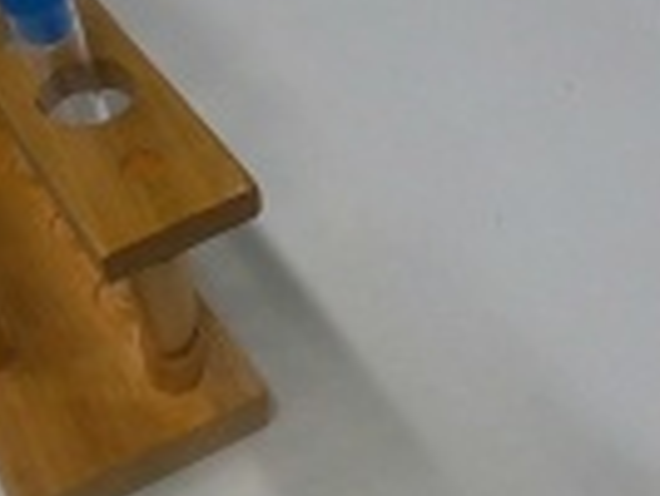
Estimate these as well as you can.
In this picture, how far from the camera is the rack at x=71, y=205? 8.3in.
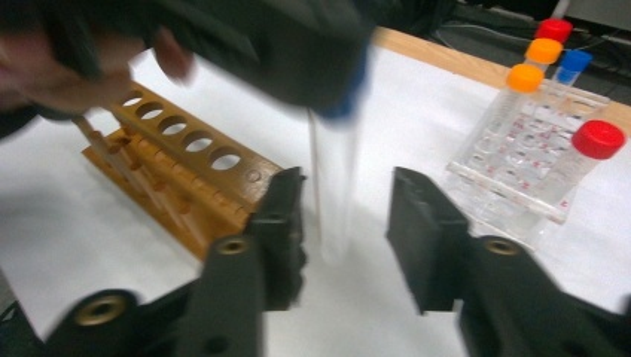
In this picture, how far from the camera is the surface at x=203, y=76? 17.5in.
